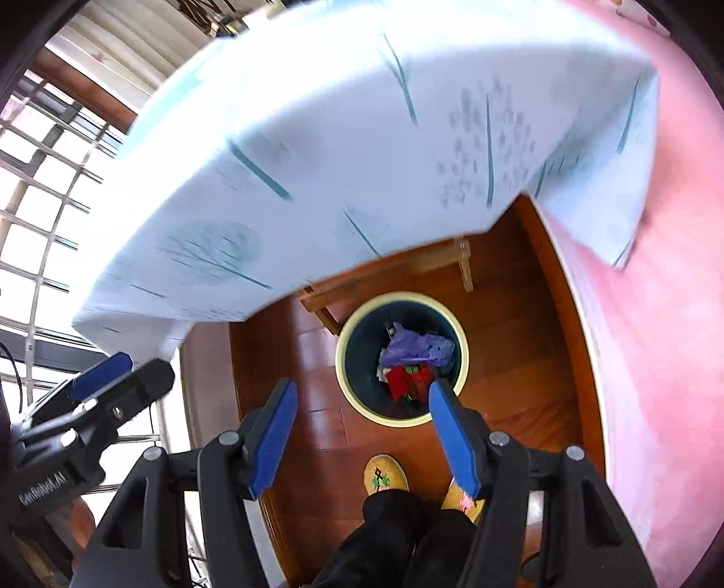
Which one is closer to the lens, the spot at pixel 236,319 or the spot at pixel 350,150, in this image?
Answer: the spot at pixel 350,150
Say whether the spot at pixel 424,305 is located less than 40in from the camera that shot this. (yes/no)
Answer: yes
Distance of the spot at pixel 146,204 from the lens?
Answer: 5.3in
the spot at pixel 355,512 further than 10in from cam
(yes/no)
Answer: yes
